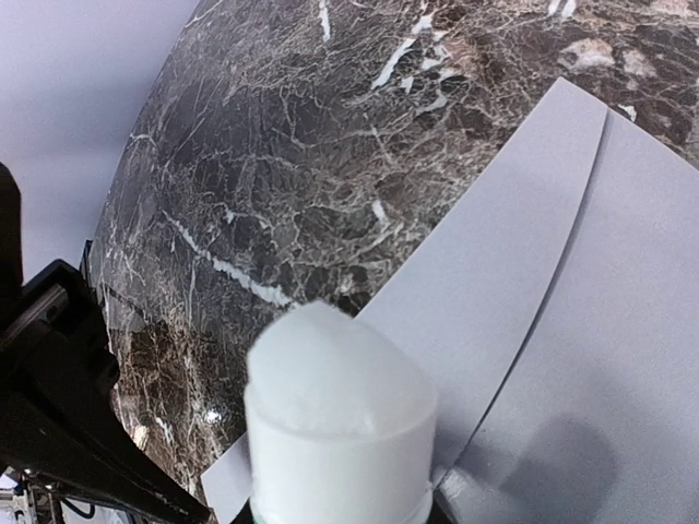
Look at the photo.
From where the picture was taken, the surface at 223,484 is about 2.7 in away.
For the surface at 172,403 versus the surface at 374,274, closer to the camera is the surface at 374,274.
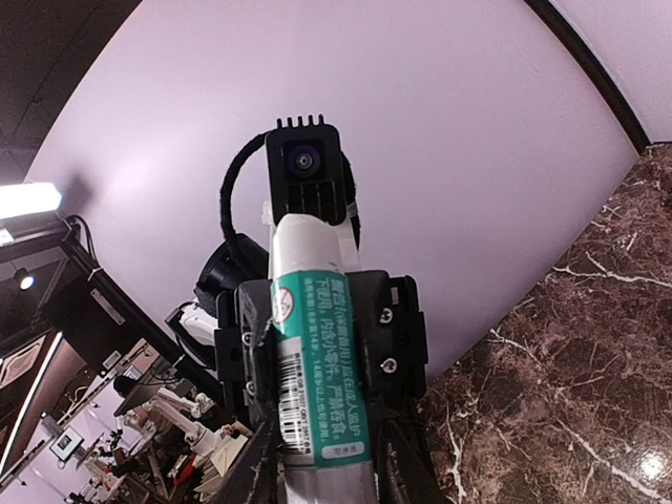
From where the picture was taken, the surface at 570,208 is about 22.9 in away.
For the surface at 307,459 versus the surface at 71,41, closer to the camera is the surface at 307,459.
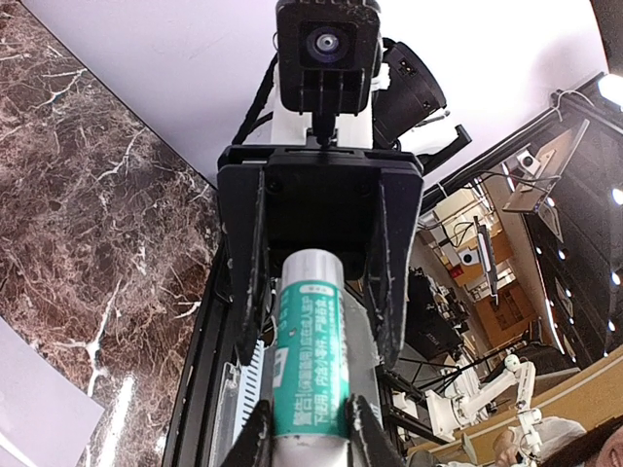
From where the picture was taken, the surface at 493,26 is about 19.5 in away.
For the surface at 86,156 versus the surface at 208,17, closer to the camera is the surface at 86,156.
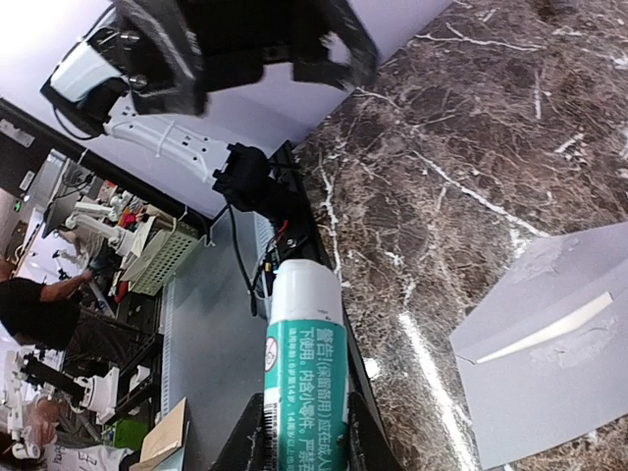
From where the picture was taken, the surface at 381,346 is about 13.2 in away.
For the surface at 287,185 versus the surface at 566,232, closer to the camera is the surface at 566,232.
